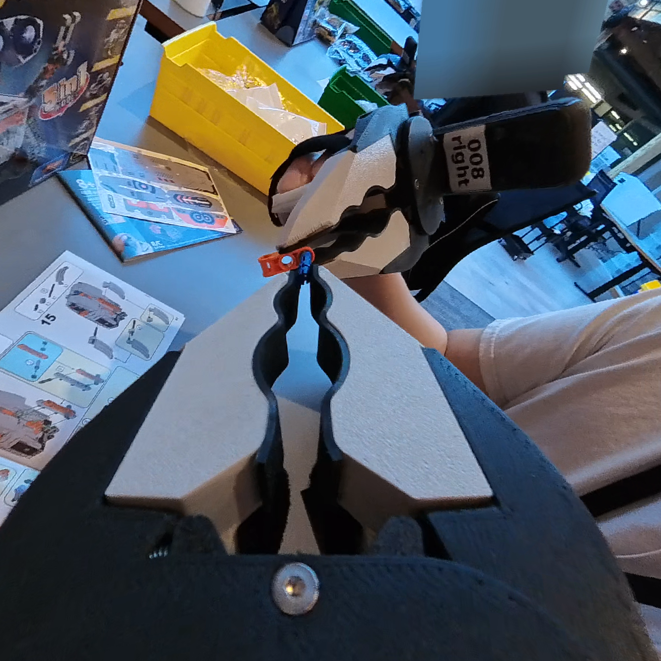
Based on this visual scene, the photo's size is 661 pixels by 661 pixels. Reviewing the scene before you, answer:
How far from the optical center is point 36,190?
1.236 ft

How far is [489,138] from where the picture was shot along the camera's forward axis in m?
0.24

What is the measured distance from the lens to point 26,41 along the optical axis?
23.9 cm

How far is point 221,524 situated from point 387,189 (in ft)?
0.61

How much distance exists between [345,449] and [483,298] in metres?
3.13

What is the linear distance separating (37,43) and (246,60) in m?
0.49

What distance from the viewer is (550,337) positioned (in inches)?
16.91

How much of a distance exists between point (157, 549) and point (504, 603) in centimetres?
4.7

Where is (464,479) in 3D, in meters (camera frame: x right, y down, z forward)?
(0.022, 0.025, 0.070)

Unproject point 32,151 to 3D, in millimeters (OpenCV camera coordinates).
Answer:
(-260, -157, 326)

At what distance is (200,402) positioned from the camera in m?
0.08

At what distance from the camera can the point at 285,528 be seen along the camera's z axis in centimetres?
35.8

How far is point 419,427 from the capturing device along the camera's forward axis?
0.08 m

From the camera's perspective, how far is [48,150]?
13.80 inches

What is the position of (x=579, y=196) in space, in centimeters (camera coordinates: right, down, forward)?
(72.3, -39.4, 119.4)

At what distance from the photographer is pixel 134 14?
333 mm
